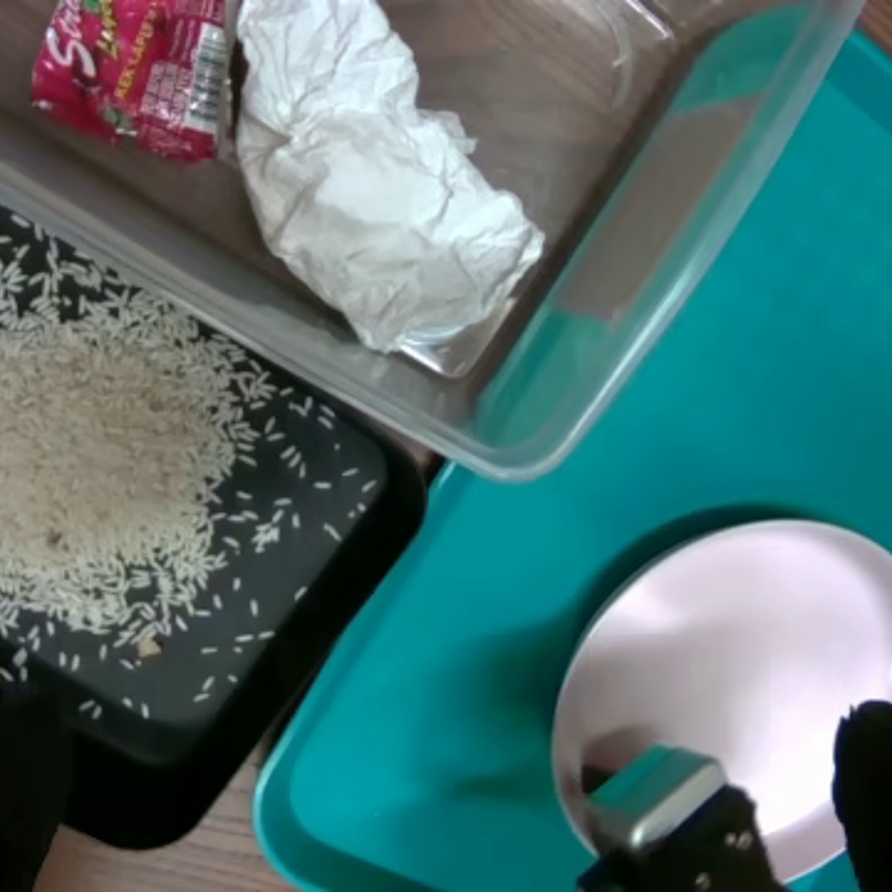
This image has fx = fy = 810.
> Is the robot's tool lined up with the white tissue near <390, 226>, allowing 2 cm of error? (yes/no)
no
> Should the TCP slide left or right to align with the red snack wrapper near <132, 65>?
left
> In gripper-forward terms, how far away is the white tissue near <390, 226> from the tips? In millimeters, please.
189 mm
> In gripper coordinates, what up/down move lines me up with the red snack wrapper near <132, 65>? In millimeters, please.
up 70 mm
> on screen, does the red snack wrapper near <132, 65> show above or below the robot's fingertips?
above
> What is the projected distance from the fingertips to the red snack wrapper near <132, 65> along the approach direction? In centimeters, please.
21.5 cm
